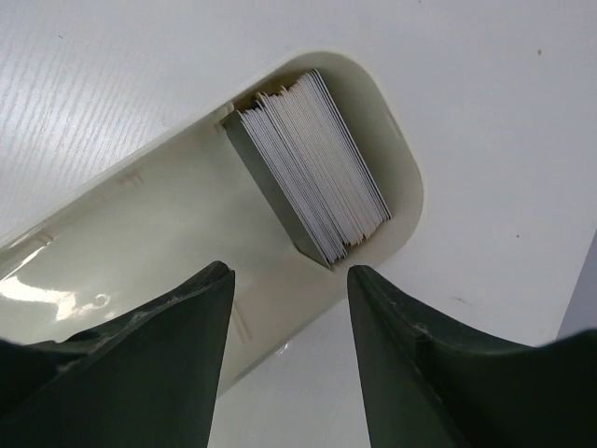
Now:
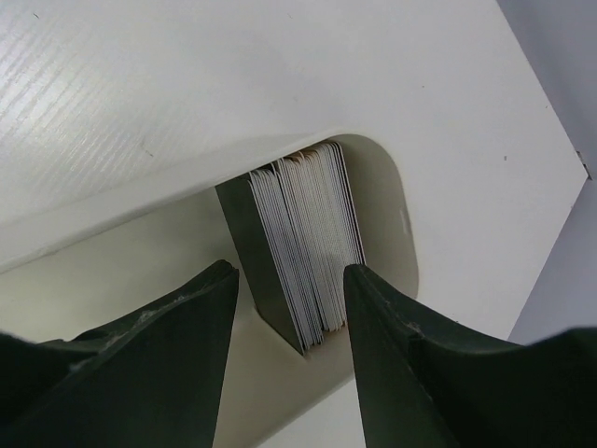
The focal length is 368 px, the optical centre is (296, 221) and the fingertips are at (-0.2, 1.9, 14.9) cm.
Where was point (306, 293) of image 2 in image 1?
[320, 215]
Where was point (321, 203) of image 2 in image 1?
[315, 131]
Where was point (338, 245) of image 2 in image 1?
[341, 166]
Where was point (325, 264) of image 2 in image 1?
[333, 187]
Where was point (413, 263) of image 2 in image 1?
[414, 167]
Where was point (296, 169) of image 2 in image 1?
[282, 103]
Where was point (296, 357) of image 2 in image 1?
[323, 271]
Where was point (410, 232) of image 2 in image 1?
[401, 135]
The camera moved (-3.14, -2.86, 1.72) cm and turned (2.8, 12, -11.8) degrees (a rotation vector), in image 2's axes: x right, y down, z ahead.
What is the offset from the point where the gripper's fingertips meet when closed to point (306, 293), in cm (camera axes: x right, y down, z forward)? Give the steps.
Match in image 1: (320, 215)
Lens distortion: small
With the camera's turn undone = (320, 215) rotated by (-2.8, -12, 11.8) degrees = (242, 230)
Shift in x = 242 - 306 = -64 px
Pixels from centre = 242 - 296 = -54 px
Depth = (focal length * move right - pixels from centre * move ahead) / shift = (368 * (-3.14) - (-54) * 1.72) / (-64) = (-1155.52 - (-92.88)) / (-64) = -1062.64 / (-64) = 16.6 cm
Right of the camera = (x - centre x) * depth / focal length = (306 - 296) * 16.6 / 368 = 0.5 cm
Down from the camera = (y - centre y) * depth / focal length = (293 - 221) * 16.6 / 368 = 3.2 cm
Offset = (right, down, depth) - fingertips = (0.5, 3.2, 16.6) - (-0.2, 1.9, 14.9) = (0.7, 1.3, 1.7) cm
Between the fingers? no
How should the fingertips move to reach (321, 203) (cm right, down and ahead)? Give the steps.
Match in image 1: (315, 131)
Lens distortion: small
With the camera's turn undone = (315, 131) rotated by (-2.8, -12, 11.8) degrees = (254, 147)
Shift in x = 254 - 321 = -67 px
Pixels from centre = 254 - 296 = -42 px
Depth = (focal length * move right - pixels from centre * move ahead) / shift = (368 * (-3.14) - (-42) * 1.72) / (-67) = (-1155.52 - (-72.24)) / (-67) = -1083.28 / (-67) = 16.2 cm
Right of the camera = (x - centre x) * depth / focal length = (321 - 296) * 16.2 / 368 = 1.1 cm
Down from the camera = (y - centre y) * depth / focal length = (203 - 221) * 16.2 / 368 = -0.8 cm
Offset = (right, down, depth) - fingertips = (1.1, -0.8, 16.2) - (-0.2, 1.9, 14.9) = (1.3, -2.7, 1.3) cm
Between the fingers? no
